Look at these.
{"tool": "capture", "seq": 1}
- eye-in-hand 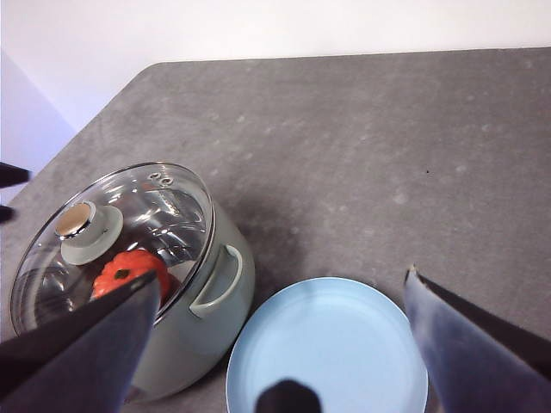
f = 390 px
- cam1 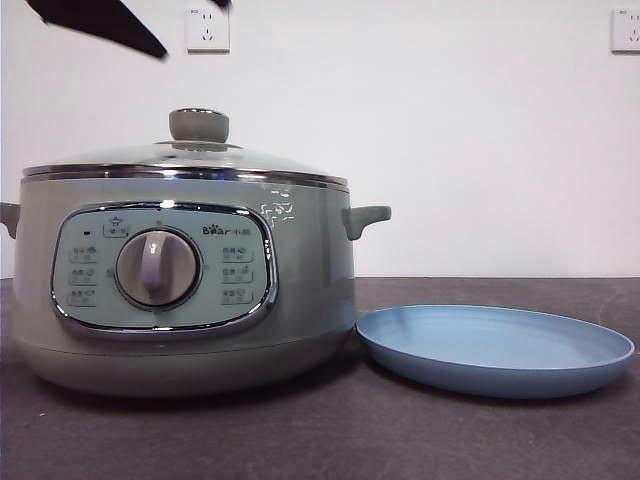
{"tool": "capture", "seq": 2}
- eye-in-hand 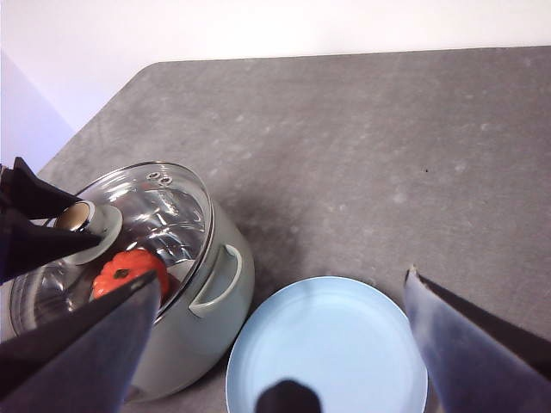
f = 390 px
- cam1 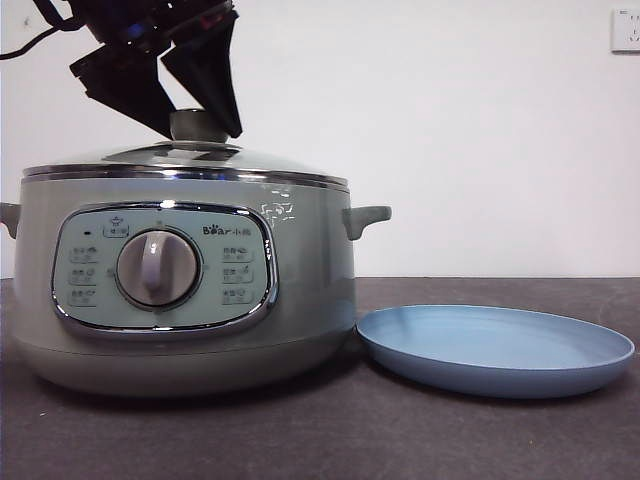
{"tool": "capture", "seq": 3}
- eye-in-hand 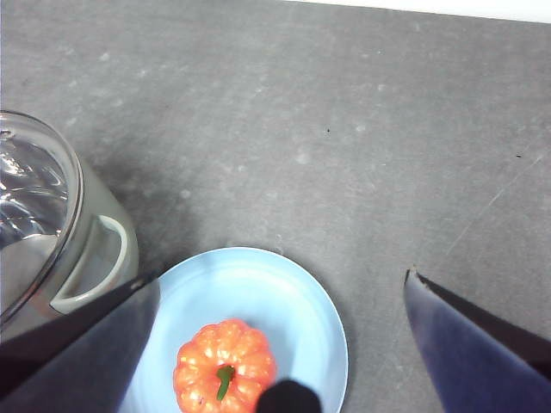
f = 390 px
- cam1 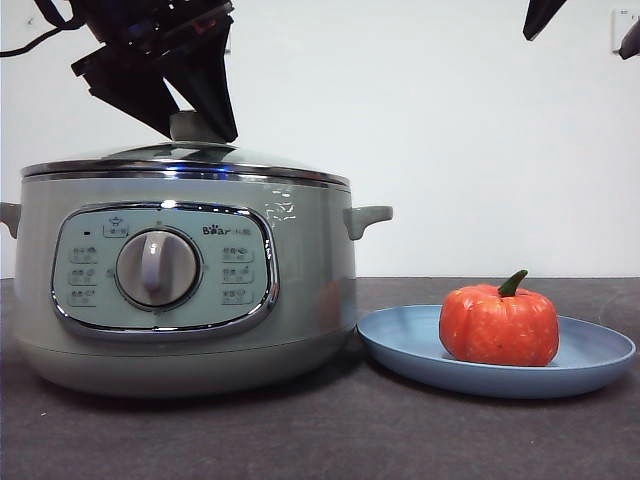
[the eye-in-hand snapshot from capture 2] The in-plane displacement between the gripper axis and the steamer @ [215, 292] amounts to 2.5 in to the left and 5.7 in down.
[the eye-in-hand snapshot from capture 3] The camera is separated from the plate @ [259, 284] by 14.8 in.
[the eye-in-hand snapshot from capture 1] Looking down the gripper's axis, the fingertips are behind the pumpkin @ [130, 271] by 10.4 in.
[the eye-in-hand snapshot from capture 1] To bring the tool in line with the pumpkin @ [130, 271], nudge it left.
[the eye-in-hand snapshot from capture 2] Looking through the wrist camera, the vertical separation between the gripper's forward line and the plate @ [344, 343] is 8.4 in down.
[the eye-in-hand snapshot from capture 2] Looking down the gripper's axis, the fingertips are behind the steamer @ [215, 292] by 8.1 in.
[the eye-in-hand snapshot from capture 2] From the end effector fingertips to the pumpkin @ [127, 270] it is 13.9 in.
